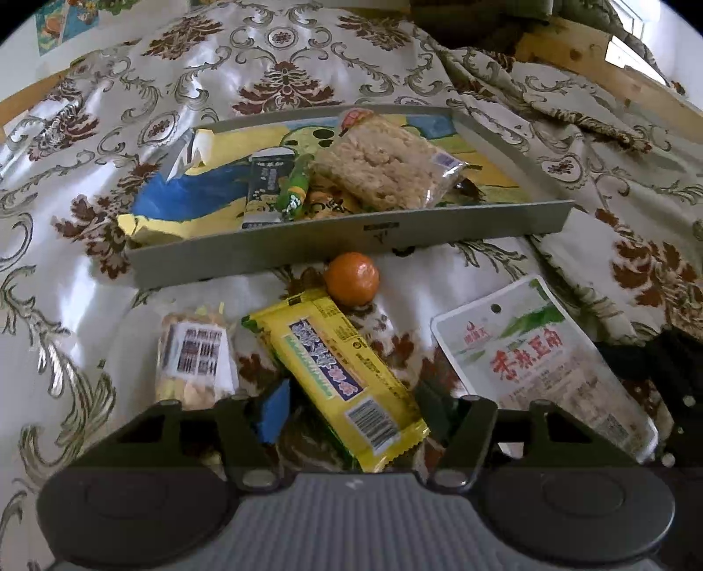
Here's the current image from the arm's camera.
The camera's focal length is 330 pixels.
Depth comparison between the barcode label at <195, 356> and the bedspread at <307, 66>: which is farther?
the bedspread
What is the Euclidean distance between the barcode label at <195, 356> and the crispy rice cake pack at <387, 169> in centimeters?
18.7 cm
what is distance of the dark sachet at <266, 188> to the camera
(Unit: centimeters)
26.2 cm
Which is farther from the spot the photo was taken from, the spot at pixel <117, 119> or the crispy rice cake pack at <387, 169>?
the spot at pixel <117, 119>
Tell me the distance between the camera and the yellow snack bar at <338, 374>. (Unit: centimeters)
15.5 cm
